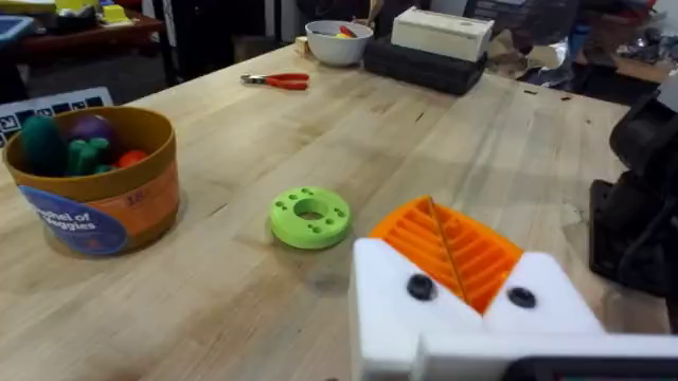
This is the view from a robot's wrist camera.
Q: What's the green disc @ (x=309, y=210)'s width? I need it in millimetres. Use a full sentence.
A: Edge to edge, the green disc @ (x=309, y=210) spans 84 millimetres.
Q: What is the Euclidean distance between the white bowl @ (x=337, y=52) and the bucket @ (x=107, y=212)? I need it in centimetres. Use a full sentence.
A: The vector from the white bowl @ (x=337, y=52) to the bucket @ (x=107, y=212) has a length of 62.1 centimetres.
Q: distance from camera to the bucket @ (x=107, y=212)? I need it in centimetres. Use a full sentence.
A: In camera coordinates, the bucket @ (x=107, y=212) has a depth of 33.5 centimetres.
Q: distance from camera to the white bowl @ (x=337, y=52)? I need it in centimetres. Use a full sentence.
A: From the lens, the white bowl @ (x=337, y=52) is about 82.8 centimetres away.
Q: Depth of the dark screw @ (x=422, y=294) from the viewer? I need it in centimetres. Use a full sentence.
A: Measured from the camera, the dark screw @ (x=422, y=294) is 10.7 centimetres away.
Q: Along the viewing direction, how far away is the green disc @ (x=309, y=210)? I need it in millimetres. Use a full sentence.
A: The camera is separated from the green disc @ (x=309, y=210) by 440 millimetres.
